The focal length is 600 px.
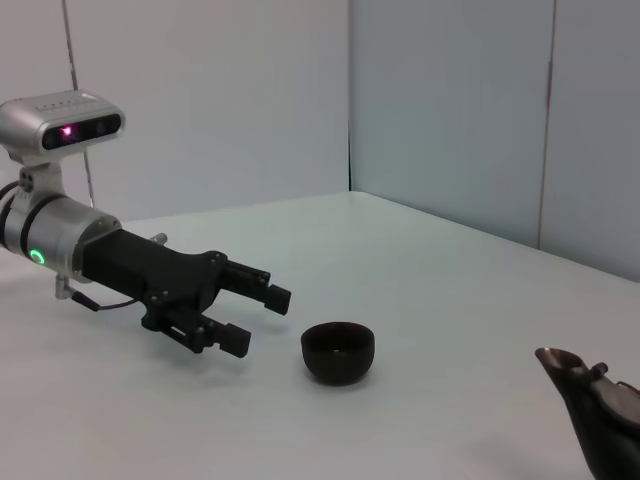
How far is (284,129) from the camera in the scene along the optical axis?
0.896m

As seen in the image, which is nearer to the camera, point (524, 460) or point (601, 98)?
point (524, 460)

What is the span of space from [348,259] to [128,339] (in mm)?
262

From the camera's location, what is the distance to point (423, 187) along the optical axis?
0.838m

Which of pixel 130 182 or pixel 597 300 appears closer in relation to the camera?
pixel 597 300

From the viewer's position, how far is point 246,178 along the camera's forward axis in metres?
0.891

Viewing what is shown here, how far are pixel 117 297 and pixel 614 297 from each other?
0.455 m

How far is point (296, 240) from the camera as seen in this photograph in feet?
2.413

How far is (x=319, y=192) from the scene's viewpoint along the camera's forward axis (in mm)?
958

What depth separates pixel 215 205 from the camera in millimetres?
880

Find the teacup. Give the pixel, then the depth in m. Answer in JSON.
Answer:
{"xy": [337, 350], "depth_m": 0.431}

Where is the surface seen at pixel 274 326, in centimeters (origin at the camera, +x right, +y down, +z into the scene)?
(-4.3, 7.1, 50.3)

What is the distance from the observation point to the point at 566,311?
521 millimetres

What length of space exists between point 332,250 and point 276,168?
0.841 feet

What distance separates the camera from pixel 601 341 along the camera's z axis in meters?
0.466

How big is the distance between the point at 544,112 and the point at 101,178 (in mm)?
549

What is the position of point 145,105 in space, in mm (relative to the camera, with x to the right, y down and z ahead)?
(-236, -177, 794)

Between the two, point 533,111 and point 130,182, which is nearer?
point 533,111
